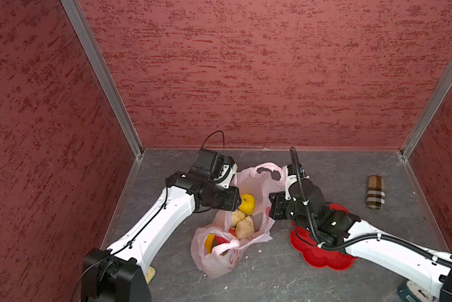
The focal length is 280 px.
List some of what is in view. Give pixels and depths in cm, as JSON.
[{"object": "plaid fabric pouch", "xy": [376, 193], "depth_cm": 105.6}]
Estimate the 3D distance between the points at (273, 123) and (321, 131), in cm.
21.3
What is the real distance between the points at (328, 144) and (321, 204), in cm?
69.6
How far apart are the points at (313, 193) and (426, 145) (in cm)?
82.2
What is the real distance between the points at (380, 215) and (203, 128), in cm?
77.9
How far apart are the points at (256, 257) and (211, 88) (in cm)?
62.2
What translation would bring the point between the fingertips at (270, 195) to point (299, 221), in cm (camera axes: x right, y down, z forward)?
6.3, 5.2, -15.5
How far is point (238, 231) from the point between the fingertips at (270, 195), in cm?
20.4
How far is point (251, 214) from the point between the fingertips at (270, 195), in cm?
21.9
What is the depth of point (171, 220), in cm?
53.2
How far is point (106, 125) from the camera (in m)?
1.04
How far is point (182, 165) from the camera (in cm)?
119.0
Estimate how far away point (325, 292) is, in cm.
85.9
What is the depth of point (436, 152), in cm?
107.6
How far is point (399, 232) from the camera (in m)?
0.99
